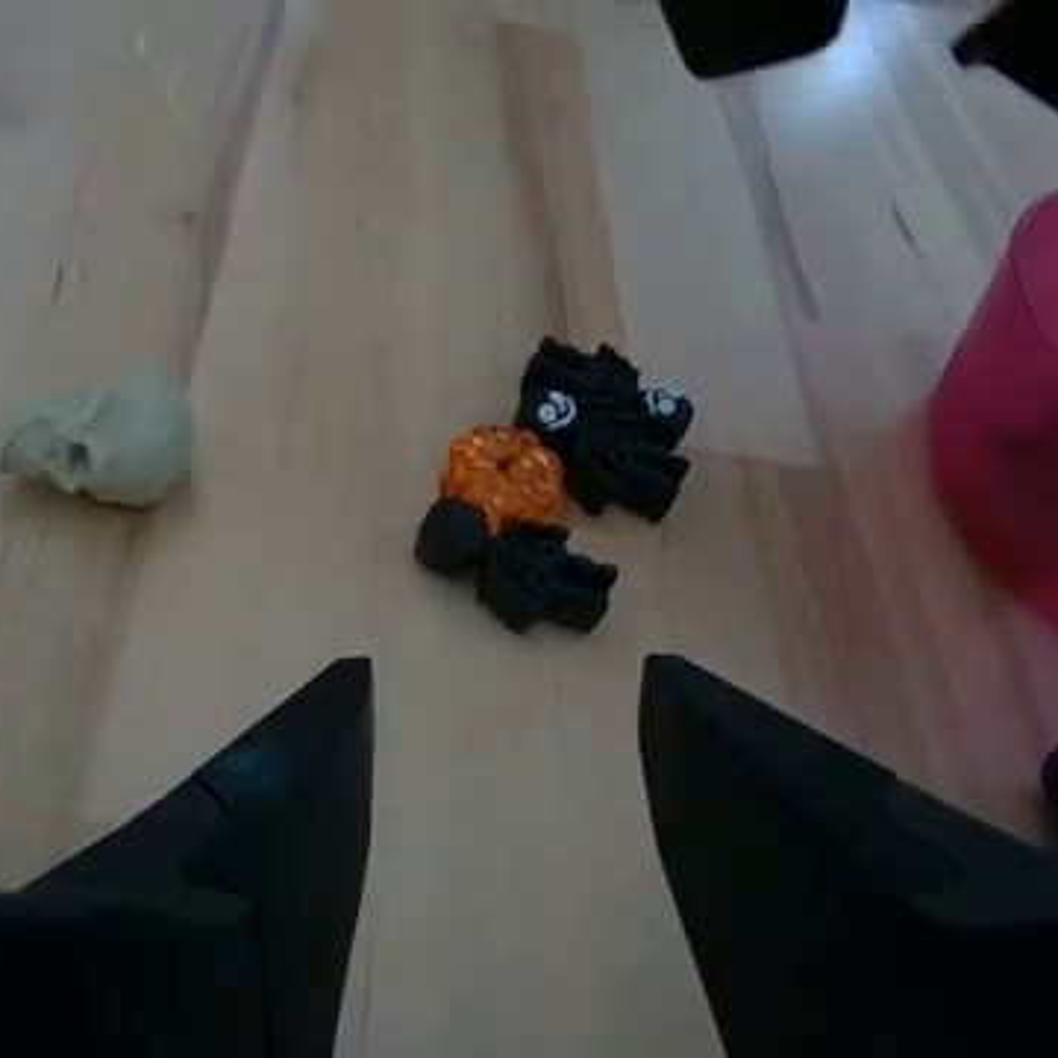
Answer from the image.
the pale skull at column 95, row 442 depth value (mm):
156
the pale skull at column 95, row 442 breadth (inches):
0.7
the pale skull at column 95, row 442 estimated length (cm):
2.9
